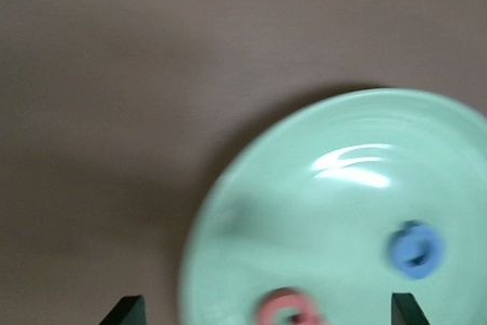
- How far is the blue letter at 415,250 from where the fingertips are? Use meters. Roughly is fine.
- About 0.11 meters.
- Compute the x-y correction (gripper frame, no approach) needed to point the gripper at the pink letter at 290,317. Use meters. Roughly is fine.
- Move 0.01 meters to the right and 0.04 meters down.
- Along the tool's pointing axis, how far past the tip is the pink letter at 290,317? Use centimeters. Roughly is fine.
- It's 6 centimeters.
